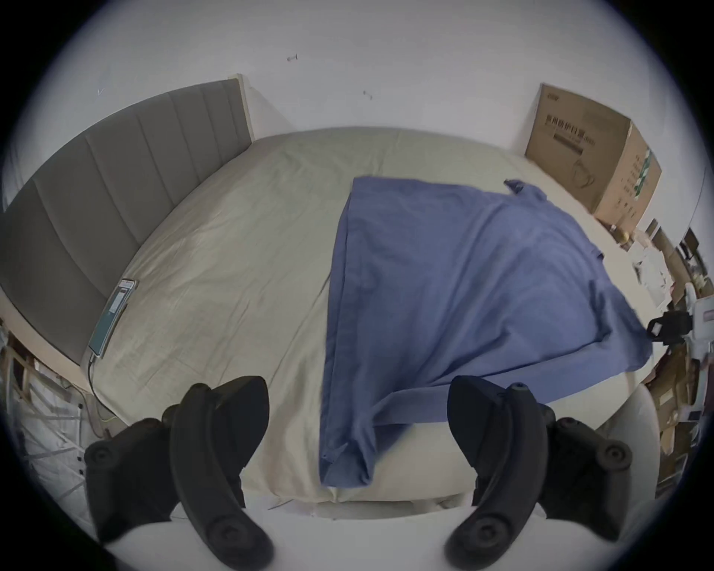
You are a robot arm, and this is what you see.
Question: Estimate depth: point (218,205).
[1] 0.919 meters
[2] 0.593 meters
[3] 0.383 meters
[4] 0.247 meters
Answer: [3]

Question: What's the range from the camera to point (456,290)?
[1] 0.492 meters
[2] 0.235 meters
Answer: [2]

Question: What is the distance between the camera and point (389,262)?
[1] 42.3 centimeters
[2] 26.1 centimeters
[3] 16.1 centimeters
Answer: [2]

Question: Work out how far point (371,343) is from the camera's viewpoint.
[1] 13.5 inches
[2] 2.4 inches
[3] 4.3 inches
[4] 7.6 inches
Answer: [4]

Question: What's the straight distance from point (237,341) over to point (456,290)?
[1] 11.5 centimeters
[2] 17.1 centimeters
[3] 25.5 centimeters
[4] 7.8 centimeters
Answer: [3]

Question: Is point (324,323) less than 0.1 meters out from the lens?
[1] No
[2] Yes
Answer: [1]

